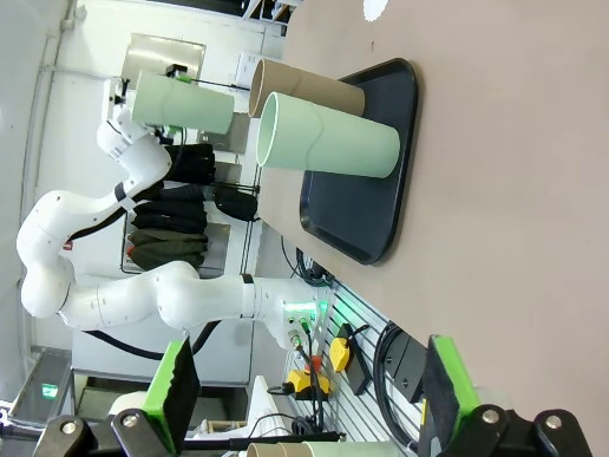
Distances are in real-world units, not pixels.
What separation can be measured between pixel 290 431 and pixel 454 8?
978 millimetres

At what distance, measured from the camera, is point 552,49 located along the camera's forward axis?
28.5 cm

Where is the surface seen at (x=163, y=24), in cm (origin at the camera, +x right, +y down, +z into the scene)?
(-150.4, -219.1, 406.7)

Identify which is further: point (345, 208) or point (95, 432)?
point (345, 208)

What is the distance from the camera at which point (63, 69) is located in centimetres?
376.6

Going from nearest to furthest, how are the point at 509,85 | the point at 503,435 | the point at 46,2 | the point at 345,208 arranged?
the point at 503,435
the point at 509,85
the point at 345,208
the point at 46,2

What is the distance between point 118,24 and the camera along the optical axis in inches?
154.42

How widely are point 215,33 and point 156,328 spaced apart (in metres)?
3.244

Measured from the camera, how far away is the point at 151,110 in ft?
2.062

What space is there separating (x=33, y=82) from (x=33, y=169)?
86.7 centimetres

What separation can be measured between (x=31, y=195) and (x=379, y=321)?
13.476 ft

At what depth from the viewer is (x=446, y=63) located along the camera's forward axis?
0.426m

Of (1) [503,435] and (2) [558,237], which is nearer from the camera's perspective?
(1) [503,435]

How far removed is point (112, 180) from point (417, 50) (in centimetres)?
420.4

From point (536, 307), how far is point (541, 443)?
235 mm

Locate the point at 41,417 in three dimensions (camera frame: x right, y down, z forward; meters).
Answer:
(-2.525, 1.822, 3.302)

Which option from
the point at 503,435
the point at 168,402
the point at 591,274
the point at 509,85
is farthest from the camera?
the point at 509,85

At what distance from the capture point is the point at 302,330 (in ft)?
3.312

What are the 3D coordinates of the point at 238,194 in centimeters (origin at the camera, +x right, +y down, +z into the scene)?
(-66.2, -34.6, 429.5)

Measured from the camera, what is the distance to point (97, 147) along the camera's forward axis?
13.170 ft

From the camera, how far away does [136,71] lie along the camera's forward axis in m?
4.046

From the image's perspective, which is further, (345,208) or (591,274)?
(345,208)

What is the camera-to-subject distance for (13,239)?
3.347 metres
